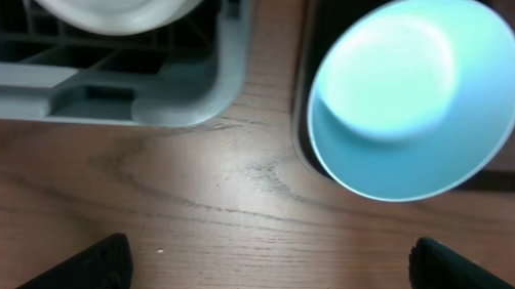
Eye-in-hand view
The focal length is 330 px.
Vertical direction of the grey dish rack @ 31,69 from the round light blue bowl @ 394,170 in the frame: up
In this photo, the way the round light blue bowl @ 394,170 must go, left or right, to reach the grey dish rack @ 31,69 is left.
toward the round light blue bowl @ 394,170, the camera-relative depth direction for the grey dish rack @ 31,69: farther
